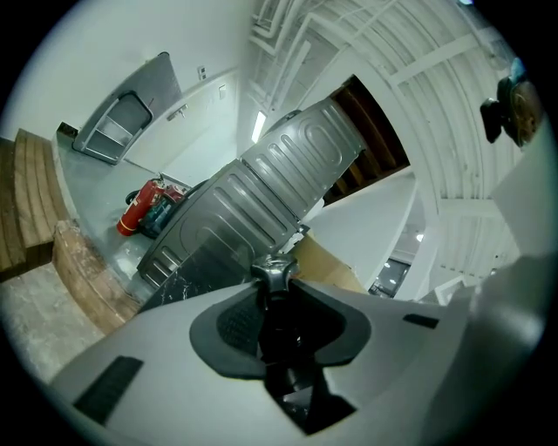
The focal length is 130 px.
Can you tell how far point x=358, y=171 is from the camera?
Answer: Its depth is about 163cm.
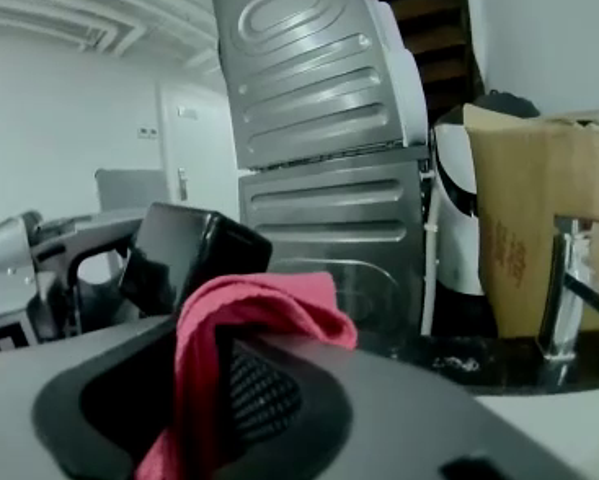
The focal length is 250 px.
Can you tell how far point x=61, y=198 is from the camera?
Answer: Its depth is about 115cm.
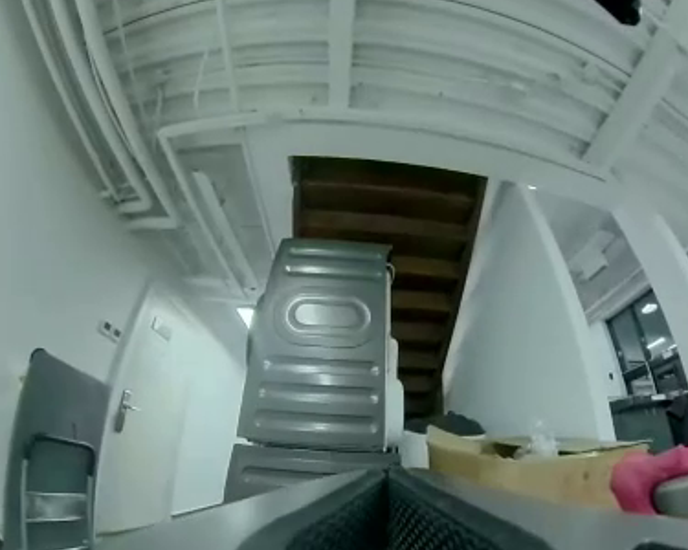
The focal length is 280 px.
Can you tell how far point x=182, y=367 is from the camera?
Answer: Its depth is about 260cm.
